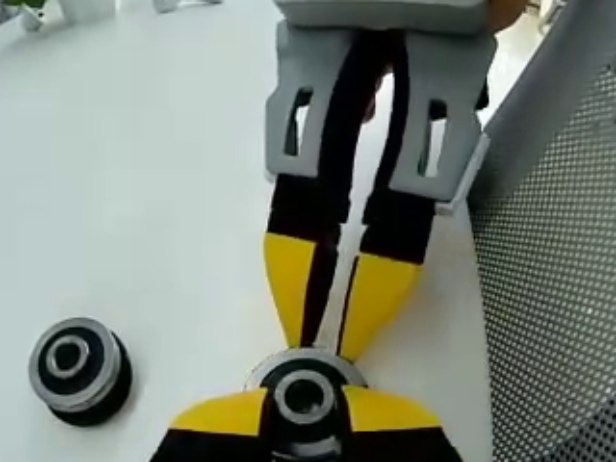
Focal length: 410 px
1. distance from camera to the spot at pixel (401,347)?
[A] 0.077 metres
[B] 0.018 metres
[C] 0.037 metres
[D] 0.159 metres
[D]
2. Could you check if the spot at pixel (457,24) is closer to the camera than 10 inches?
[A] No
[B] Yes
[B]
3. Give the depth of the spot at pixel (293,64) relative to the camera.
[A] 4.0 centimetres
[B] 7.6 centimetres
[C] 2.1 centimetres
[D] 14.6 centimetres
[D]
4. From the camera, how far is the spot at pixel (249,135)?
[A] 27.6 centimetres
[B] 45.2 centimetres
[A]
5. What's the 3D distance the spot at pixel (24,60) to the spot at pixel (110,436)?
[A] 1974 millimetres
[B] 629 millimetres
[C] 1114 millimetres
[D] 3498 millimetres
[B]
